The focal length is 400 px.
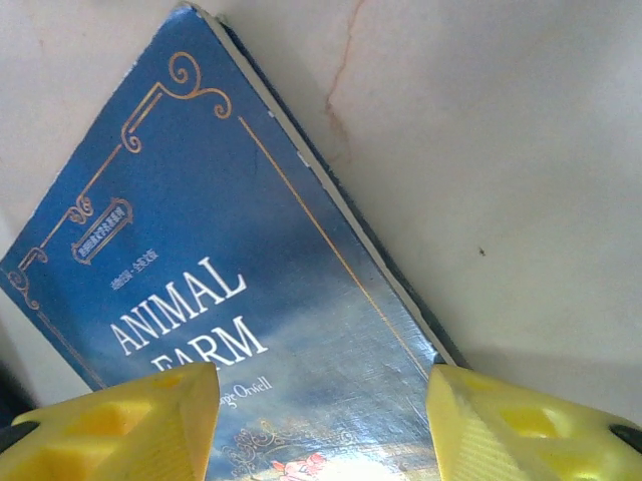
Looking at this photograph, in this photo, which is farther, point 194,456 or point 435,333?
point 435,333

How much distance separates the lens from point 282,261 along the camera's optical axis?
0.322 feet

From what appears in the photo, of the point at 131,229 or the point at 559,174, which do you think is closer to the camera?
the point at 559,174

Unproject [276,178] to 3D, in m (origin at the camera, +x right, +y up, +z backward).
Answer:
(-0.010, 0.014, -0.089)

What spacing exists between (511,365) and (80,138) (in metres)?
0.142

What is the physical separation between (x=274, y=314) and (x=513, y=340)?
0.061 meters

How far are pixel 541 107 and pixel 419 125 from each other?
23 millimetres

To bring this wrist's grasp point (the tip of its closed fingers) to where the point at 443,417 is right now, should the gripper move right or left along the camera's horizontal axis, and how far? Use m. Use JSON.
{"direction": "right", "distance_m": 0.025}

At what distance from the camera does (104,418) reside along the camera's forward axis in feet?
0.236

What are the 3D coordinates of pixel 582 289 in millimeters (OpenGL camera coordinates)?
(57, -11, -85)

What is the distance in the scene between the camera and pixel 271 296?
10.3cm

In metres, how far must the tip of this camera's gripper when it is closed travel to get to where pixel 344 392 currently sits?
0.017

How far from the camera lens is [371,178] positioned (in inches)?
3.65

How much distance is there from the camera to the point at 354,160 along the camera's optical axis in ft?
0.303

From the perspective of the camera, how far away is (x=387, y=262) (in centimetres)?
10.0

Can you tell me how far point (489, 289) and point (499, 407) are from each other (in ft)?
0.099

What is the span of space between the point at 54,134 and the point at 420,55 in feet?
0.387

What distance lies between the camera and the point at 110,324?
0.453ft

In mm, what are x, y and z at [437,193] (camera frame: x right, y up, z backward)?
(27, 10, -88)

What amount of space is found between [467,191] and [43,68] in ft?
0.415

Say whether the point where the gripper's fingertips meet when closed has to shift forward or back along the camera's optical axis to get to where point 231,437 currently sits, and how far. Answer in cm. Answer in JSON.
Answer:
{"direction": "forward", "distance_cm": 4.6}

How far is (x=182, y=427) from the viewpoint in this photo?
7.2 cm

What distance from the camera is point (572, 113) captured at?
0.072 m

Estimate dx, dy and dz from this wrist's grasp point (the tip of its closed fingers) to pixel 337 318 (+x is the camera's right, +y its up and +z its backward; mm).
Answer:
(3, 14, -4)
